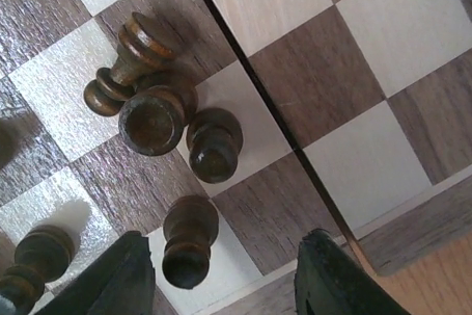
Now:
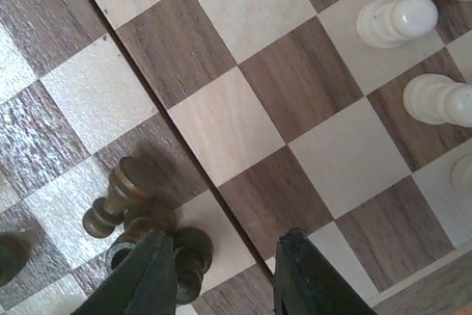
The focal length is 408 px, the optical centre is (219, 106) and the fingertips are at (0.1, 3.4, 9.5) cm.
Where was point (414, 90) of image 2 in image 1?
out of view
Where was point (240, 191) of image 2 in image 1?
[276, 62]
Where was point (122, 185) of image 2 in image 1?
[136, 40]
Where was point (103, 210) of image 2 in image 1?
[110, 79]
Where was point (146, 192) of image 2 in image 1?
[166, 51]
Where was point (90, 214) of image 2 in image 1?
[94, 85]
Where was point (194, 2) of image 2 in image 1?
out of view
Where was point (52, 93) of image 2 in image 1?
out of view
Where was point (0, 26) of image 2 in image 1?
out of view
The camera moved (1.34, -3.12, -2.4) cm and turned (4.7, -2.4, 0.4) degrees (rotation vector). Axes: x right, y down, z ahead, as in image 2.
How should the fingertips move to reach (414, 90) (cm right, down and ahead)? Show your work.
Same point in image 1: out of view, so can't triangulate
Depth by eye: about 12.5 cm
Right of the camera = (x - centre x) * depth / focal length = (414 - 219) * 12.5 / 408 = 6.0 cm
Down from the camera = (y - centre y) * depth / focal length = (90 - 106) * 12.5 / 408 = -0.5 cm
From the fingertips = (right, down, depth) - fingertips = (6.0, -0.5, 12.5) - (0.1, 3.4, 9.5) = (5.9, -3.9, 3.0) cm
Between the fingers? no
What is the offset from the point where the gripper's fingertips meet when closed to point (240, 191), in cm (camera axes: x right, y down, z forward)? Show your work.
Same point in image 1: (276, 62)
Lens distortion: small
With the camera's turn undone = (276, 62) rotated by (-4.7, 2.4, -0.4) degrees = (293, 95)
Shift in y = 95 - 191 = -96 px
Pixels from centre = 95 - 106 = -11 px
Depth = (focal length * move down - pixels from centre * move ahead) / shift = (408 * (-3.12) - (-11) * (-2.4)) / (-96) = (-1272.96 - 26.4) / (-96) = -1299.36 / (-96) = 13.5 cm
Right of the camera = (x - centre x) * depth / focal length = (240 - 219) * 13.5 / 408 = 0.7 cm
Down from the camera = (y - centre y) * depth / focal length = (191 - 106) * 13.5 / 408 = 2.8 cm
From the fingertips = (right, down, depth) - fingertips = (0.7, 2.8, 13.5) - (0.1, 3.4, 9.5) = (0.6, -0.6, 4.0) cm
Between the fingers? no
